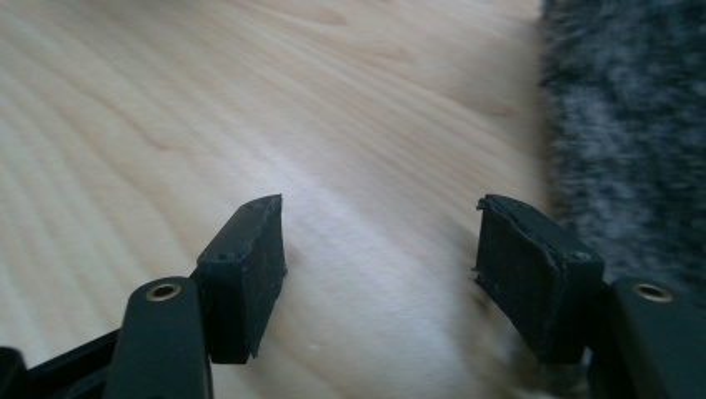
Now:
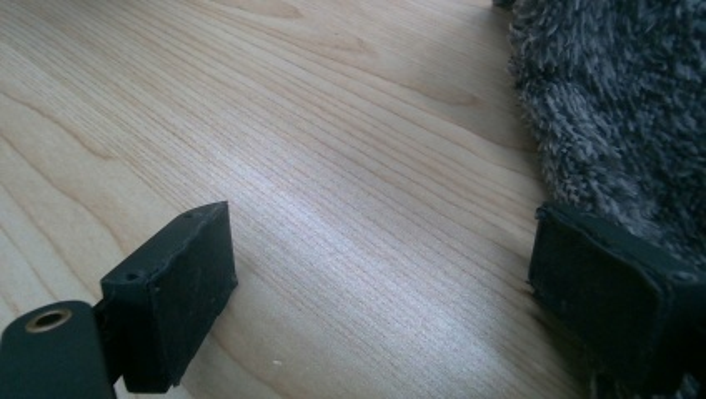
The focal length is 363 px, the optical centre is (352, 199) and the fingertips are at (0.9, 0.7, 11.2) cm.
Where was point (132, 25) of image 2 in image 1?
[188, 26]
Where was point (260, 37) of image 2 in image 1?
[306, 42]
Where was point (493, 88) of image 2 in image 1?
[528, 101]
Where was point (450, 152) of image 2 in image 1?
[484, 160]
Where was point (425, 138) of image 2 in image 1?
[460, 146]
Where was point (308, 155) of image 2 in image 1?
[349, 156]
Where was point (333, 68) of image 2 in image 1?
[375, 75]
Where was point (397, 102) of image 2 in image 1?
[434, 109]
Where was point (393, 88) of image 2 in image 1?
[431, 96]
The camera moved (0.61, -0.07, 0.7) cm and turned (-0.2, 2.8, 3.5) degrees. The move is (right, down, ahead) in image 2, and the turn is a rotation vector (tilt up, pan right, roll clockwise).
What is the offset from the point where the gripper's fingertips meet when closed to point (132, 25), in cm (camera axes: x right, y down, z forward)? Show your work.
In image 1: (188, 26)
Lens distortion: small
With the camera's turn undone = (188, 26) rotated by (0.2, -2.8, -3.5) degrees = (155, 31)
Parallax in x = 155 − 132 = 23 px
Pixels from centre = 155 − 352 = -197 px
Depth = (focal length × move right − pixels from centre × move ahead) ÷ parallax = (363 × 0.61 − (-197) × 0.7) ÷ 23 = (221.43 − (-137.9)) ÷ 23 = 359.33 ÷ 23 = 15.6 cm
Right of the camera = (x − centre x) × depth ÷ focal length = (132 − 352) × 15.6 ÷ 363 = -9.5 cm
Down from the camera = (y − centre y) × depth ÷ focal length = (25 − 199) × 15.6 ÷ 363 = -7.5 cm
Offset = (right, down, depth) − fingertips = (-9.5, -7.5, 15.6) − (0.9, 0.7, 11.2) = (-10.4, -8.2, 4.4) cm
If I closed now, would that point be between the fingertips? no
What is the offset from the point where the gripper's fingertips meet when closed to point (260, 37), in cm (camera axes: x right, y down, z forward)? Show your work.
In image 1: (306, 42)
Lens distortion: small
With the camera's turn undone = (306, 42) rotated by (0.2, -2.8, -3.5) degrees = (278, 43)
Parallax in x = 278 − 260 = 18 px
Pixels from centre = 278 − 352 = -74 px
Depth = (focal length × move right − pixels from centre × move ahead) ÷ parallax = (363 × 0.61 − (-74) × 0.7) ÷ 18 = (221.43 − (-51.8)) ÷ 18 = 273.23 ÷ 18 = 15.2 cm
Right of the camera = (x − centre x) × depth ÷ focal length = (260 − 352) × 15.2 ÷ 363 = -3.9 cm
Down from the camera = (y − centre y) × depth ÷ focal length = (37 − 199) × 15.2 ÷ 363 = -6.8 cm
Offset = (right, down, depth) − fingertips = (-3.9, -6.8, 15.2) − (0.9, 0.7, 11.2) = (-4.8, -7.5, 4.0) cm
If I closed now, would that point be between the fingertips? no
